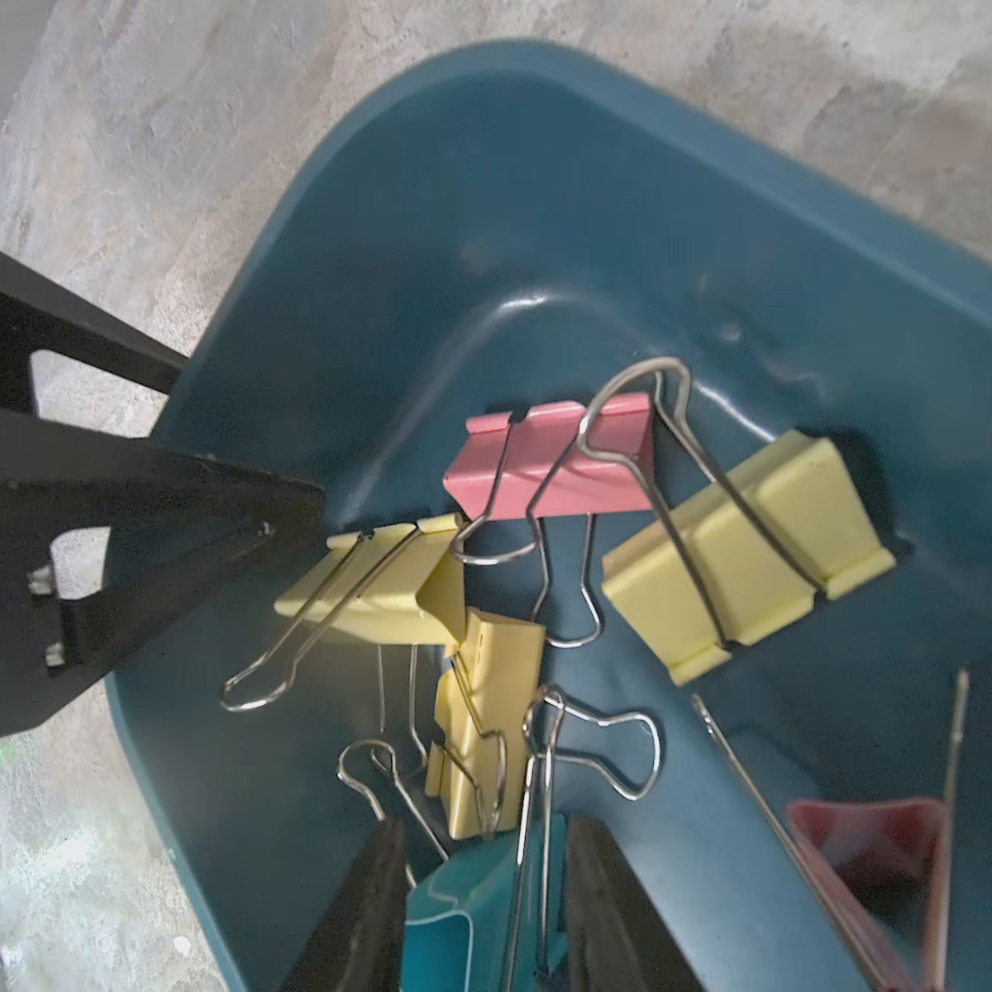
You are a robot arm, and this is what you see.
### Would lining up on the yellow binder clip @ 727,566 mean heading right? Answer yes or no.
yes

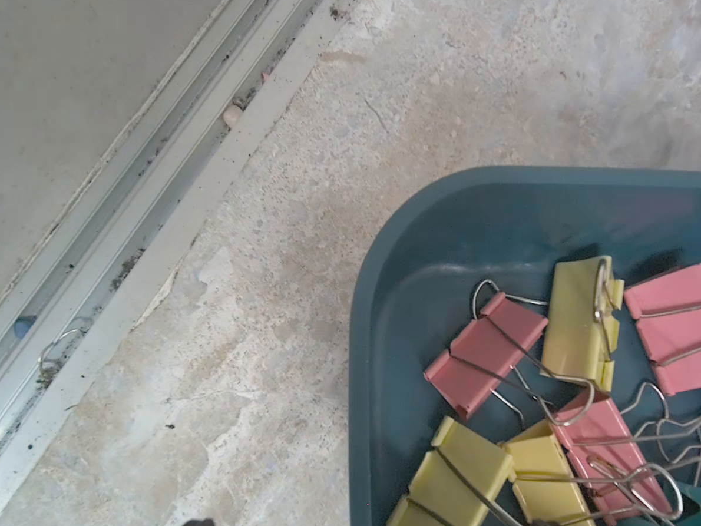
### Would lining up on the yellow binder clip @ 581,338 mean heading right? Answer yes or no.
yes

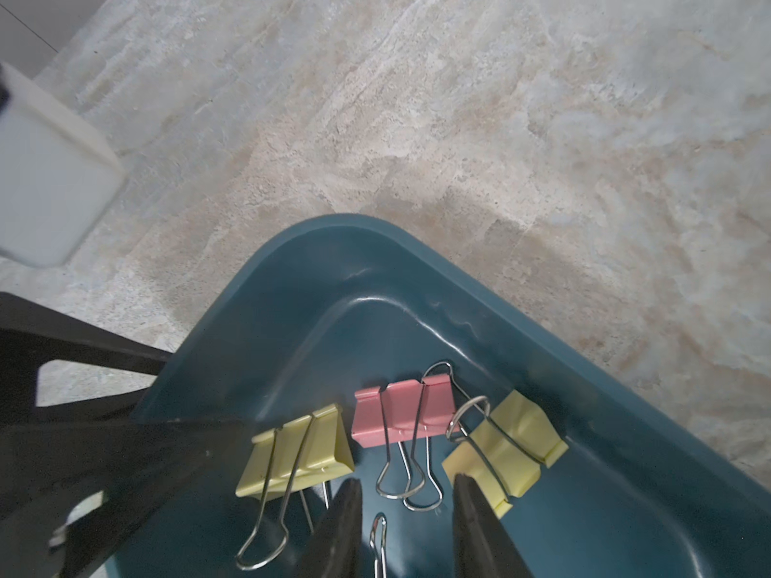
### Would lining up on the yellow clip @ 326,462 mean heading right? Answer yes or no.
no

